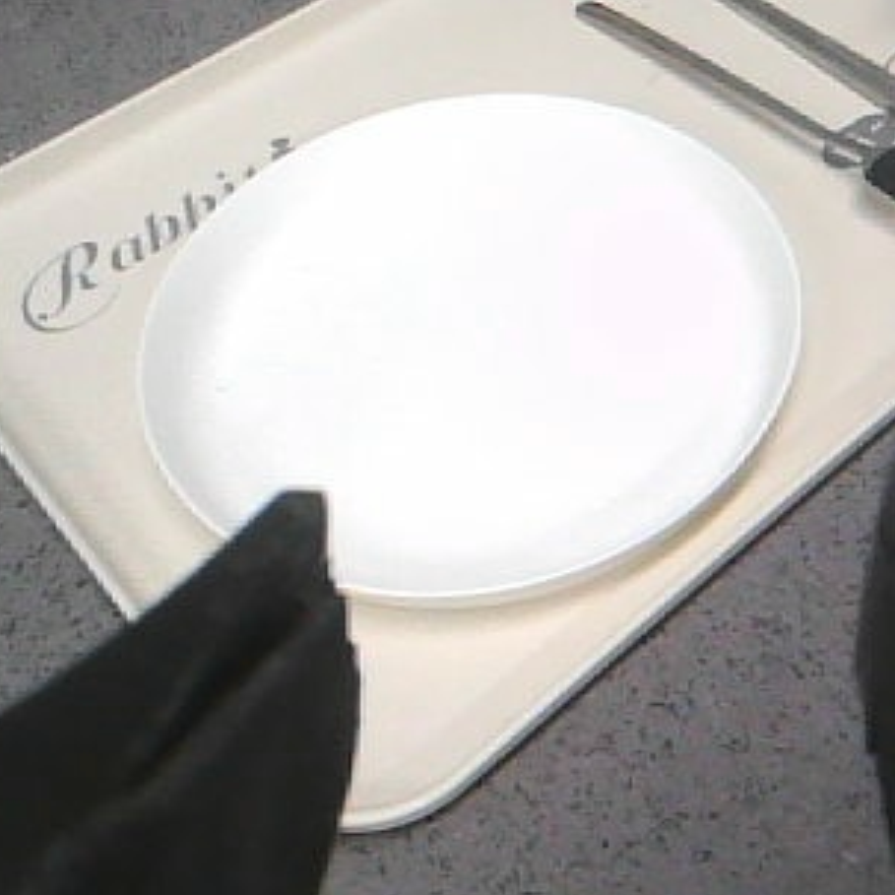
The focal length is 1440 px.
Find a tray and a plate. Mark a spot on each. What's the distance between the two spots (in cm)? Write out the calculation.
Tray: pixel (22, 276), depth ≈ 45.0 cm
Plate: pixel (488, 320), depth ≈ 41.9 cm
Difference across the image ≈ 14.7 cm
Depth difference = 45.0 - 41.9 = 3.1 cm
Distance = sqrt(difference across the image^2 + depth difference^2) = sqrt(14.7^2 + 3.1^2) = 15.0 cm
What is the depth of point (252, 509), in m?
0.374
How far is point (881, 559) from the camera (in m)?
0.119
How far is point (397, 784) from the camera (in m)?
0.329
